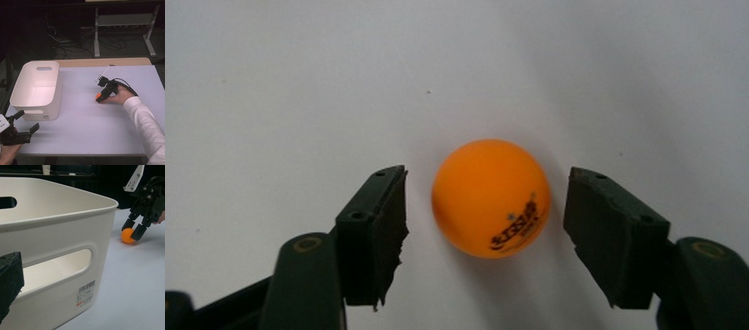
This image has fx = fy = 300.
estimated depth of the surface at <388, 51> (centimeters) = 14
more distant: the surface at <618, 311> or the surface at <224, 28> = surface at <224, 28>
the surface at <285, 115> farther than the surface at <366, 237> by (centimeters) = 8
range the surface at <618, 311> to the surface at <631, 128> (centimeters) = 7
